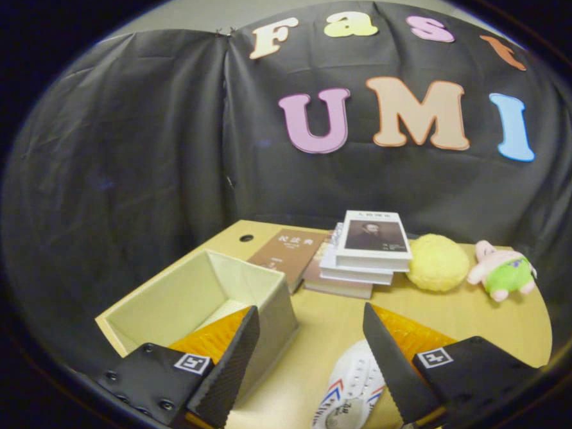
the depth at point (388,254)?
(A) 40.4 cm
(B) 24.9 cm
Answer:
A
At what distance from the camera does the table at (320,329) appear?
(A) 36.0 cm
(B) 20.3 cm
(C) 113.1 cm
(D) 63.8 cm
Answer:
A
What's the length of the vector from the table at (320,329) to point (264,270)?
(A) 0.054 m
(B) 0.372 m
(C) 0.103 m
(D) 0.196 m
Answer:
D
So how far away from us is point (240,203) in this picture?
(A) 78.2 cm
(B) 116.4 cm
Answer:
B
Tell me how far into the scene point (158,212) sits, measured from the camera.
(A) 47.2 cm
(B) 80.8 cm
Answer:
B
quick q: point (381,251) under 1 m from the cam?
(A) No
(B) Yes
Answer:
B
